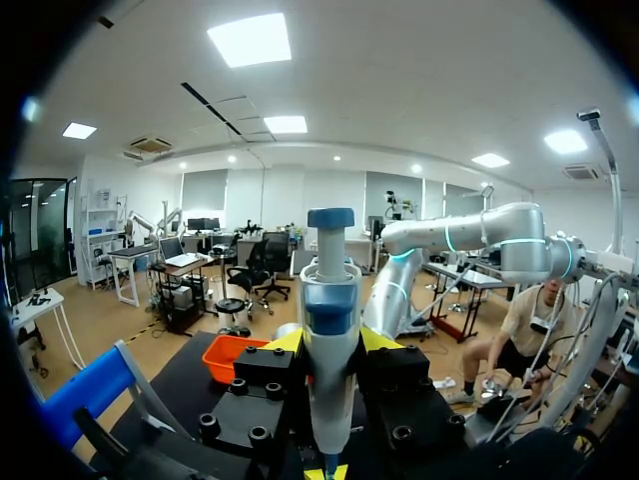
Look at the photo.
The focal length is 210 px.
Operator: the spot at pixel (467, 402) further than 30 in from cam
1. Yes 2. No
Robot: 1
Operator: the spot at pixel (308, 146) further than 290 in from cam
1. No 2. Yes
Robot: 1
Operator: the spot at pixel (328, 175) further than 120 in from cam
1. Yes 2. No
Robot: 1
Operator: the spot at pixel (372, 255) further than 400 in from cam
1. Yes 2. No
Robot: 2
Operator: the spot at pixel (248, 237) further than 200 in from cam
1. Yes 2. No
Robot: 2
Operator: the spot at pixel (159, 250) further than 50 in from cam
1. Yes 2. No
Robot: 1
